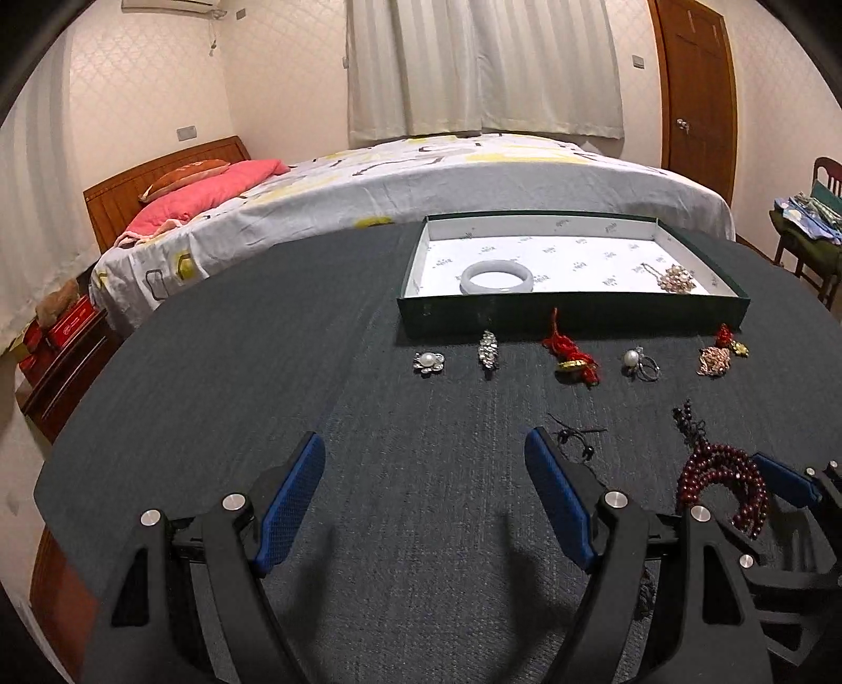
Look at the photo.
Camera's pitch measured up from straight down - 53°
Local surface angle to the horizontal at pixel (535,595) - 0°
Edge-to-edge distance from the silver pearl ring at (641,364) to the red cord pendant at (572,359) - 2.1 cm
